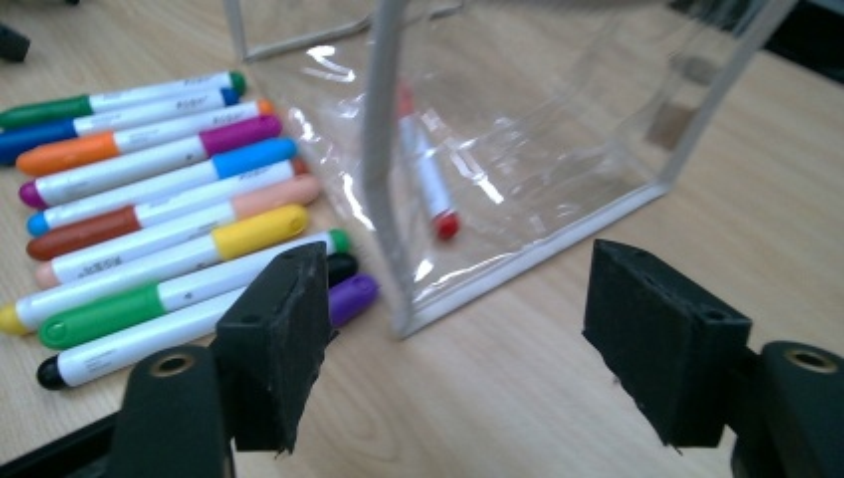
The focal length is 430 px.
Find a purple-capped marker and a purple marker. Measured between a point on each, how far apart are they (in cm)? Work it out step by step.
Purple-capped marker: at (353, 293), depth ≈ 20.5 cm
Purple marker: at (66, 186), depth ≈ 22.1 cm
Gap in the image plane ≈ 16.0 cm
Depth gap = 22.1 - 20.5 = 1.6 cm
Straight-line distance = sqrt(gap in the image plane^2 + depth gap^2) = sqrt(16.0^2 + 1.6^2) = 16.1 cm
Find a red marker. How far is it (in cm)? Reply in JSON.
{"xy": [417, 150], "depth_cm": 28.0}
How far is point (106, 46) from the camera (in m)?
0.312
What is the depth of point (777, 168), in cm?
30.7
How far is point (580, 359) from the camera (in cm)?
21.0
